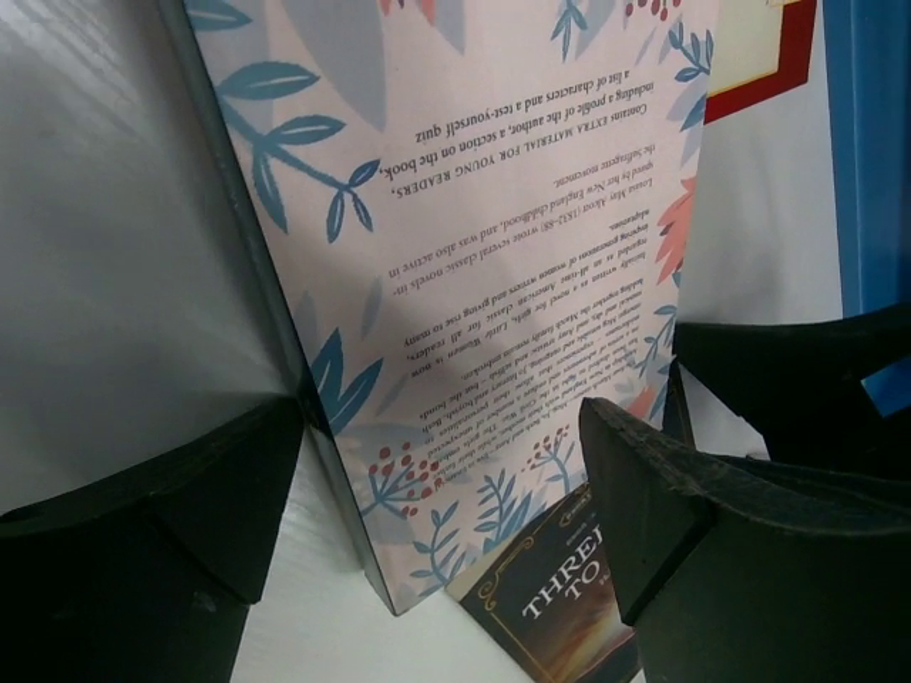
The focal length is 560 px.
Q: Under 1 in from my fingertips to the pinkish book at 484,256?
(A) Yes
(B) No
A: (B) No
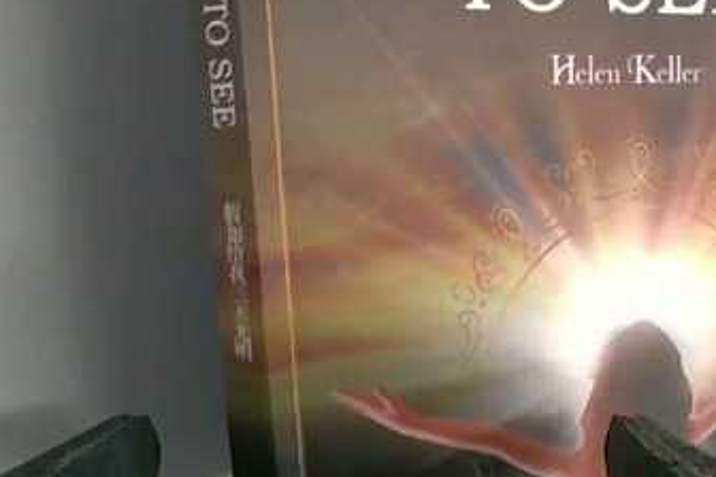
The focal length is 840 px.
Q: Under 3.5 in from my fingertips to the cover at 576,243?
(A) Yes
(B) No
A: (A) Yes
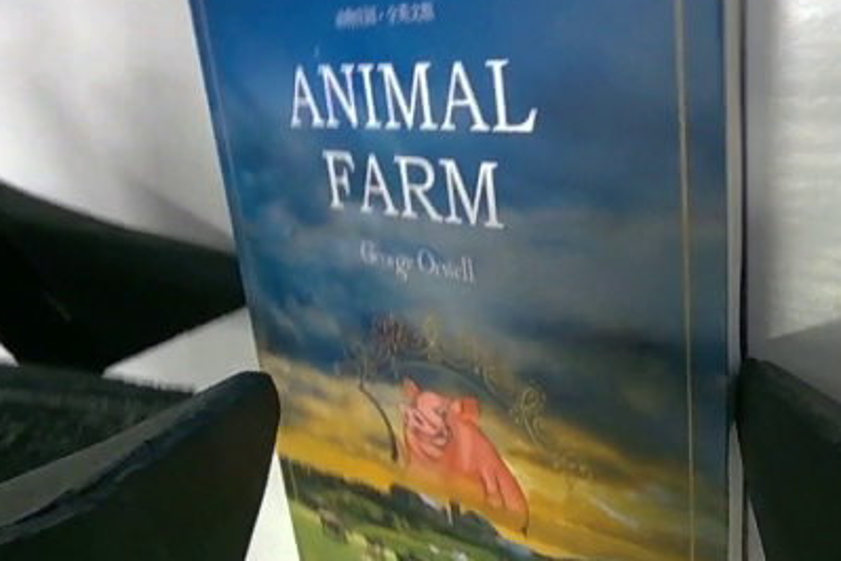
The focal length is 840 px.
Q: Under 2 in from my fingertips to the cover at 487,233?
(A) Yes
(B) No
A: (A) Yes
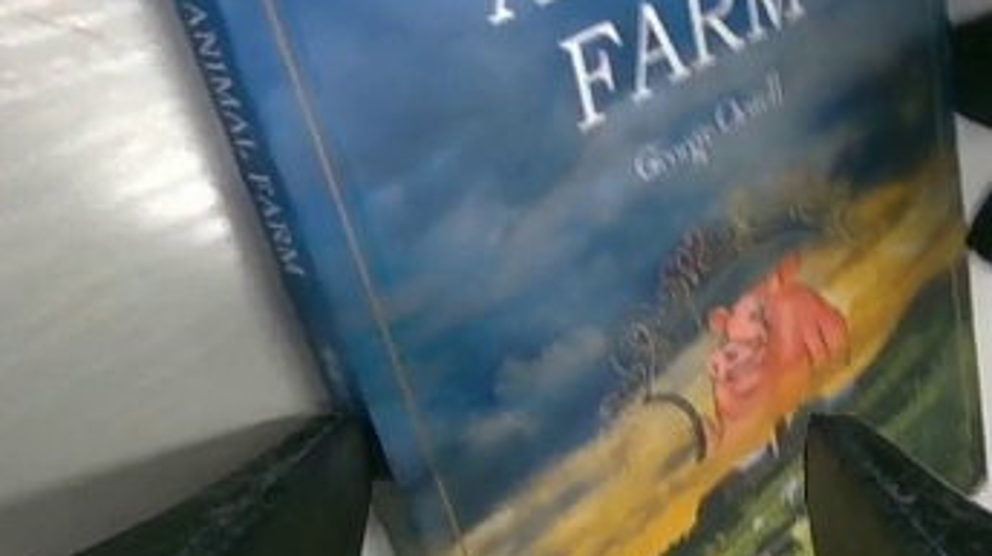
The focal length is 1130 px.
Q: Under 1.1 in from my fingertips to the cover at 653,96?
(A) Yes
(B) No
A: (B) No
